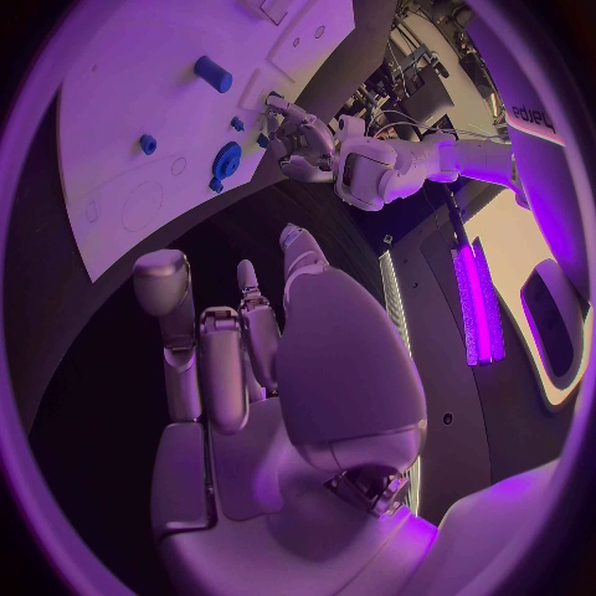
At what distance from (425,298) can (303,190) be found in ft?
5.169

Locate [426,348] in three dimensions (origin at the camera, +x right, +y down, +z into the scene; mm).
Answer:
(1114, 339, 1116)

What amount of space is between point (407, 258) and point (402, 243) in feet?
1.248

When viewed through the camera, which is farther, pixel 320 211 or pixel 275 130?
pixel 320 211

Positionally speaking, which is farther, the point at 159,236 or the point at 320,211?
the point at 320,211

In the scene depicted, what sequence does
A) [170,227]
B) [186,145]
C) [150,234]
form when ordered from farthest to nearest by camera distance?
[170,227], [150,234], [186,145]

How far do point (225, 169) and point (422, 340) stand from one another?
1630mm

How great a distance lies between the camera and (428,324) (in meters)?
1.201

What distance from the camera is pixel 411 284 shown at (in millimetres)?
1625

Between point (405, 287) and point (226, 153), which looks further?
point (405, 287)

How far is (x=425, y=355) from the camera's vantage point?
42.95 inches

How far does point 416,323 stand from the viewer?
132.8 centimetres

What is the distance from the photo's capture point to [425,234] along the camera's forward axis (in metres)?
1.827

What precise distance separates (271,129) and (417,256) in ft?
7.310

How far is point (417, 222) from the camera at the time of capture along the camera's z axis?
2.111 m

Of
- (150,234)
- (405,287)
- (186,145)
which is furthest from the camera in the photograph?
(405,287)

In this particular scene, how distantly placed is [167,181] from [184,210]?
8.3 centimetres

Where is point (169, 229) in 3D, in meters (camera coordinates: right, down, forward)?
(-0.223, -0.099, 0.242)

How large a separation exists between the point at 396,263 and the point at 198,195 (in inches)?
96.34

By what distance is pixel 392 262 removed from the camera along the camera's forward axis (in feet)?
7.071

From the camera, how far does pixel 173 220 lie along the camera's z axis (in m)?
0.236

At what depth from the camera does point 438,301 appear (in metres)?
1.216

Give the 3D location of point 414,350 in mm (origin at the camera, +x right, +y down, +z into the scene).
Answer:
(1053, 370, 1210)
